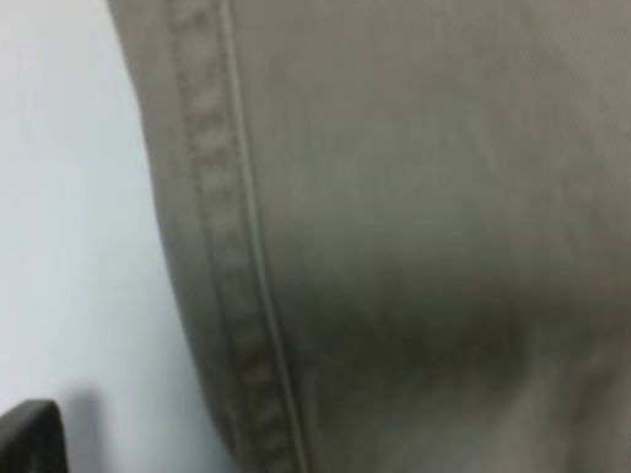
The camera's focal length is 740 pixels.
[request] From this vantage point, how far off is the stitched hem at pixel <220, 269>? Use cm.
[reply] 12.2
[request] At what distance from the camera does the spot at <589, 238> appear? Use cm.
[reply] 12.9
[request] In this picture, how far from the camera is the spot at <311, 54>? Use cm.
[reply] 10.9
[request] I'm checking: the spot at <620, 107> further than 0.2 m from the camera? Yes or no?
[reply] no
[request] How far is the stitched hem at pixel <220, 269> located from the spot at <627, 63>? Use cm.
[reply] 7.2
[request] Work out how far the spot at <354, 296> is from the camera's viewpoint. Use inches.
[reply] 5.0
